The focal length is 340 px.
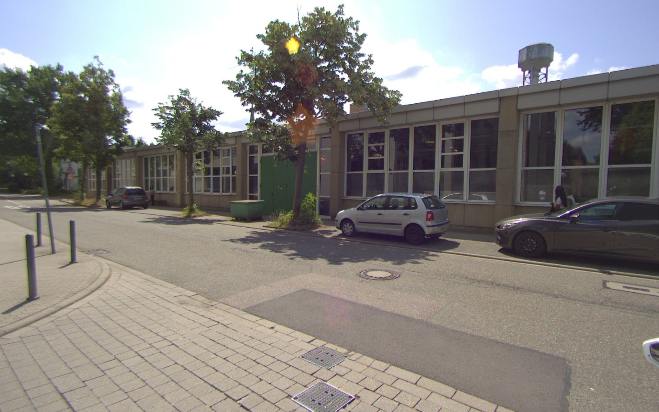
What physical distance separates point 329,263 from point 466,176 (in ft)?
27.2

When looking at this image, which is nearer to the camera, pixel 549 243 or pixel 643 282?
pixel 643 282

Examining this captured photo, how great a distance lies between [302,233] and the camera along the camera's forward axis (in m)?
12.0

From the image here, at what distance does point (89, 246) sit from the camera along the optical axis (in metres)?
8.68

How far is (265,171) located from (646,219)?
17.2 metres

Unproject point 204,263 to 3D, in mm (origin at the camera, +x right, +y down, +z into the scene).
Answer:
(-2621, 1095, 6958)

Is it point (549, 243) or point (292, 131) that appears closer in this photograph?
point (549, 243)

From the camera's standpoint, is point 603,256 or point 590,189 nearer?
point 603,256

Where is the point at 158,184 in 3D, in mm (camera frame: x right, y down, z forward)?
(-14741, -1938, 28761)

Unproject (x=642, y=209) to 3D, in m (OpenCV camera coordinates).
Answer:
(6.45, 0.02, 7.03)

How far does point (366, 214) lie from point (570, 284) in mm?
6043

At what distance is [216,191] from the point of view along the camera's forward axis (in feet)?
76.5

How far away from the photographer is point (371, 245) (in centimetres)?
953

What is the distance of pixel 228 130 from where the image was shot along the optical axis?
64.2ft

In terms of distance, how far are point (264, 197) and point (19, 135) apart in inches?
1938

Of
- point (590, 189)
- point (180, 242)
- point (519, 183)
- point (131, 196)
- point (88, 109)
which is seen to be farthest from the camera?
point (88, 109)

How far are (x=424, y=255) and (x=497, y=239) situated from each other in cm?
213

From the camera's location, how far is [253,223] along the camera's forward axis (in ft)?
47.3

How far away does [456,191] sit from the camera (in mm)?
13440

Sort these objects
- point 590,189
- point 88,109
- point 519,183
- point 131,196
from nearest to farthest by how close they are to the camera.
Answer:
point 590,189, point 519,183, point 131,196, point 88,109

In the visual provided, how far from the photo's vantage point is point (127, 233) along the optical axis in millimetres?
10875

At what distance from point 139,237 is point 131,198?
16223 millimetres

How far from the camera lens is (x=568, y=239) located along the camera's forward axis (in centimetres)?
772
